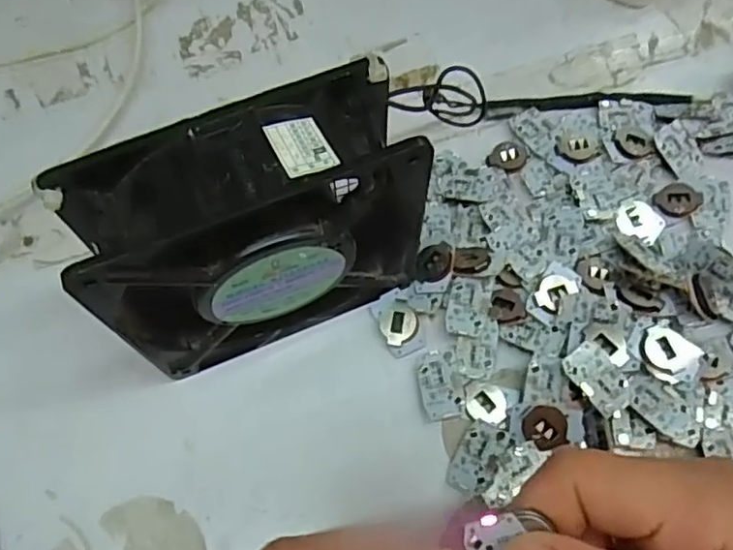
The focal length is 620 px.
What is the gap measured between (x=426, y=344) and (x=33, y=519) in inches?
7.31

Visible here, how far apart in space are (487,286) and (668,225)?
3.86 inches

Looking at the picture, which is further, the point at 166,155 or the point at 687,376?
the point at 687,376

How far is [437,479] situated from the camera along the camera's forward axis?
0.864 ft

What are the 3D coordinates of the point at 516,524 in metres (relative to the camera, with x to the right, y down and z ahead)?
(0.043, 0.072, 0.180)

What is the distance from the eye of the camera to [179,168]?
0.192 metres

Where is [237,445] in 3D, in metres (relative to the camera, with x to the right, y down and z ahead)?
(-0.057, 0.076, 0.273)

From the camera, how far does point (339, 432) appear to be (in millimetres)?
276

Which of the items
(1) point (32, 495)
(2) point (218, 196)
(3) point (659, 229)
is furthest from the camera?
(3) point (659, 229)

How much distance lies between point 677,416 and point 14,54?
15.88 inches

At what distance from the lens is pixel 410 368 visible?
28.2 centimetres

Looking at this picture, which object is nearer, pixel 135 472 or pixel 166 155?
pixel 166 155

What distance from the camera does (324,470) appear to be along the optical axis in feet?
0.884

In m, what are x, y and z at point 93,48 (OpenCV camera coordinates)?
(-0.161, -0.133, 0.362)

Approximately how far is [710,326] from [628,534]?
152mm

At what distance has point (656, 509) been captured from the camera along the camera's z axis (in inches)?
6.70

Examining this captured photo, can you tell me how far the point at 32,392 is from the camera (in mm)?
280

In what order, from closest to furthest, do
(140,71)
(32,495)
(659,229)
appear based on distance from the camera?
(32,495)
(659,229)
(140,71)

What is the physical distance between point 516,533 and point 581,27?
296 mm

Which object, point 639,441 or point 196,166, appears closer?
point 196,166

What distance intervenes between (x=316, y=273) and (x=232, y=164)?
0.065m

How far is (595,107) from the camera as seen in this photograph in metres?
0.336

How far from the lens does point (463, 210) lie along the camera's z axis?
310mm
